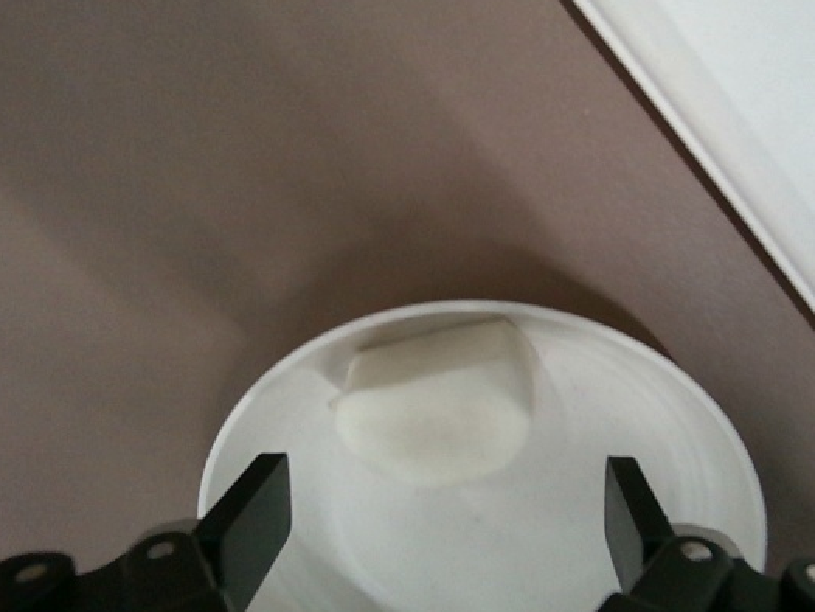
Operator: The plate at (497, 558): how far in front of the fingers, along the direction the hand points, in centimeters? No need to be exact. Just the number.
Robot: 7
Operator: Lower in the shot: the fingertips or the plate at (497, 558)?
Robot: the plate at (497, 558)
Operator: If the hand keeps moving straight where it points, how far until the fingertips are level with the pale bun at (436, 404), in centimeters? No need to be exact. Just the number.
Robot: 4
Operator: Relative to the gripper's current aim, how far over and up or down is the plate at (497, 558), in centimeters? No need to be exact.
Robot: right 2; down 6
